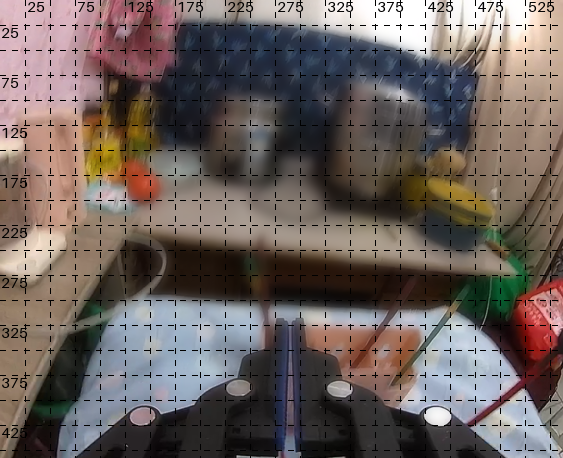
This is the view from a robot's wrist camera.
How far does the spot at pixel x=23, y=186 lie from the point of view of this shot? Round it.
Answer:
40 cm
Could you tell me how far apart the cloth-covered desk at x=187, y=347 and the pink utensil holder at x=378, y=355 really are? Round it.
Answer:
27 cm
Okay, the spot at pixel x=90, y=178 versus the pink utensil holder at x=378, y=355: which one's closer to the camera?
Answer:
The pink utensil holder at x=378, y=355
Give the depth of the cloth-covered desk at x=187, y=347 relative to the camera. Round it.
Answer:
42 cm
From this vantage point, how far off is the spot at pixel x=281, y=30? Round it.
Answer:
95 cm
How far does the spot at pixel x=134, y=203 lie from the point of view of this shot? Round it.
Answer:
72 cm
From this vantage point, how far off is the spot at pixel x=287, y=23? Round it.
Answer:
103 cm
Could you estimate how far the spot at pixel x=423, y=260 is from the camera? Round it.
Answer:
73 cm
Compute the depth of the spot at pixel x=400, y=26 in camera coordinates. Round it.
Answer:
103 cm
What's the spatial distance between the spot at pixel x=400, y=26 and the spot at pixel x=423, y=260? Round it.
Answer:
98 cm
